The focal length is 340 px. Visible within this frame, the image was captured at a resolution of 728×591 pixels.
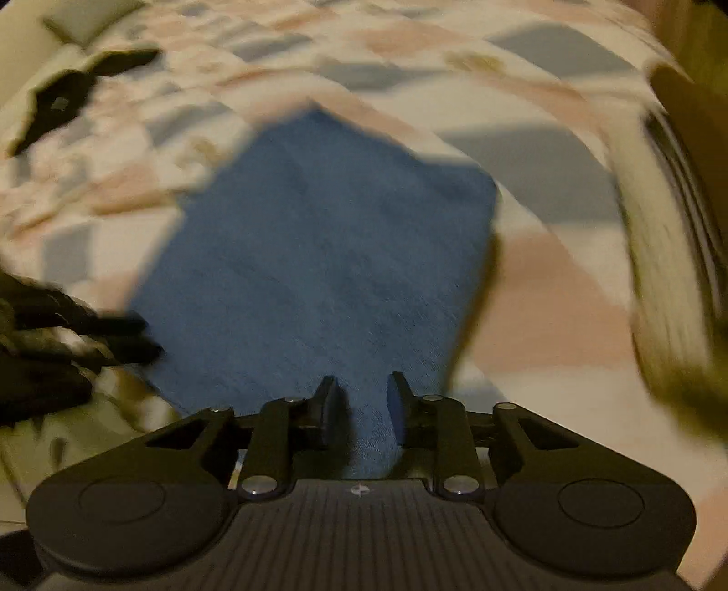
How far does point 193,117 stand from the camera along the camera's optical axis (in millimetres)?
377

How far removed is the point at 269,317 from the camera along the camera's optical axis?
18.3 centimetres

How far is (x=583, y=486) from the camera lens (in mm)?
49

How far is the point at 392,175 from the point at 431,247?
54 millimetres

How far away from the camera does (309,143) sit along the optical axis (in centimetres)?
23.9

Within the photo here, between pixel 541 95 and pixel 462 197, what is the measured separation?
244mm

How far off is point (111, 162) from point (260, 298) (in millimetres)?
421

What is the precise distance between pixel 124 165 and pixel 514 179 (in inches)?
18.81

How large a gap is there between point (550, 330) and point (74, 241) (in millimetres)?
501

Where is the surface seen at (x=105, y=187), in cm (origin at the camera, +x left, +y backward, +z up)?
(35.1, -35.3, 15.2)

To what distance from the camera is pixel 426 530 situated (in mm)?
46

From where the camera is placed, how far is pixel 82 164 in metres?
0.409

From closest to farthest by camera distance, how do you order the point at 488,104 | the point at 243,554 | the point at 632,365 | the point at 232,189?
1. the point at 243,554
2. the point at 632,365
3. the point at 232,189
4. the point at 488,104

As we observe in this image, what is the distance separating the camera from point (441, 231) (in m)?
0.182

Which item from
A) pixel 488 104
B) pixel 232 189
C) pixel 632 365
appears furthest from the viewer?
pixel 488 104

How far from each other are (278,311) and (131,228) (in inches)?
9.33

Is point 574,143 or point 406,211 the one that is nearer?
point 406,211

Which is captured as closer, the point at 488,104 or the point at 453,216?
the point at 453,216

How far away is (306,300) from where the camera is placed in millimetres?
183

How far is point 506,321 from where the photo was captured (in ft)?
0.641

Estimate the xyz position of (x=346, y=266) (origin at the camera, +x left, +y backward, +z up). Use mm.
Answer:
(10, -185, 16)

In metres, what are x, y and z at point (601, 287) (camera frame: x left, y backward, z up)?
(-0.166, -0.197, 0.007)
